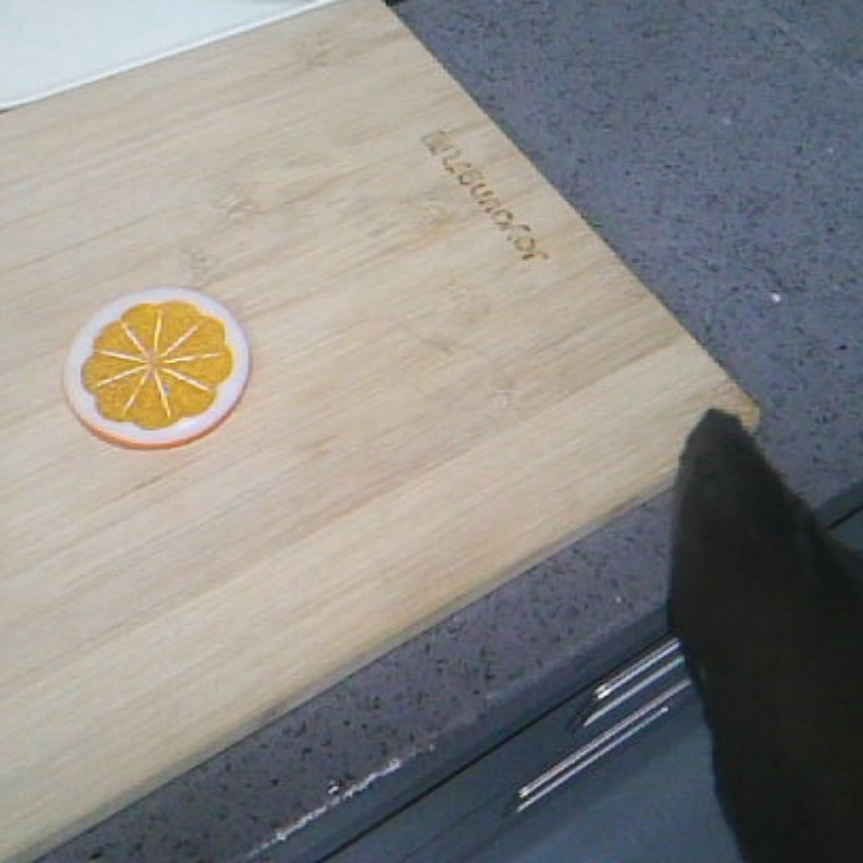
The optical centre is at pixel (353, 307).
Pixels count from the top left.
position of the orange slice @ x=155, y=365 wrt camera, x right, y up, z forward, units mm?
(-62, -18, 324)
